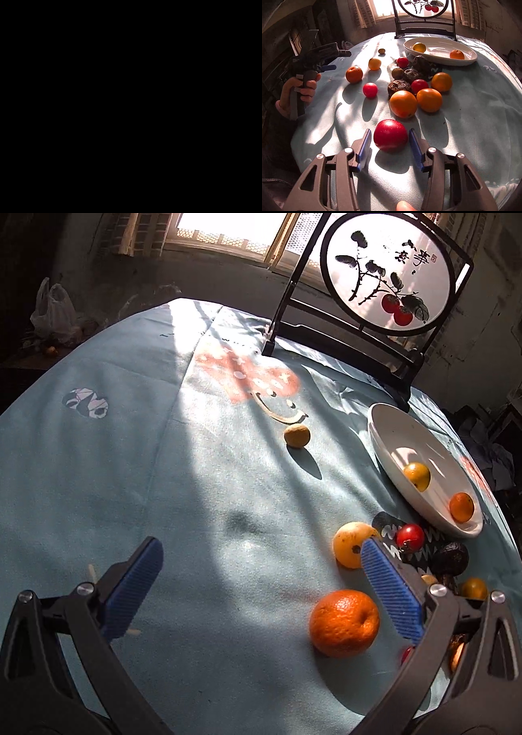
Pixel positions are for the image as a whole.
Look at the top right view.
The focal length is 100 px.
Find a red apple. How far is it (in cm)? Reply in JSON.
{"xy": [390, 135], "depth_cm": 10.0}
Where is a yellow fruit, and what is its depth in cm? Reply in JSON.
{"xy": [419, 47], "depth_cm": 25.1}
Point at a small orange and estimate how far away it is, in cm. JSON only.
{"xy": [457, 54], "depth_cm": 19.6}
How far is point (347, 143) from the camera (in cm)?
13.2
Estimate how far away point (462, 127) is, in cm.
11.4
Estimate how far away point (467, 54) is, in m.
0.24
